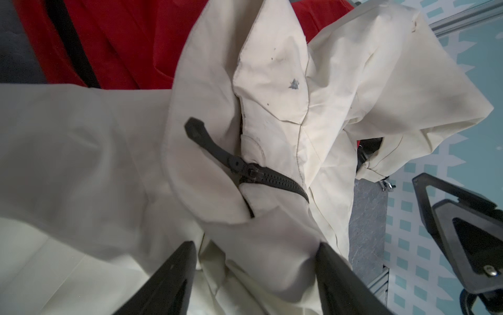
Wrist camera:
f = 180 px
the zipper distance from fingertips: 1.7 inches.
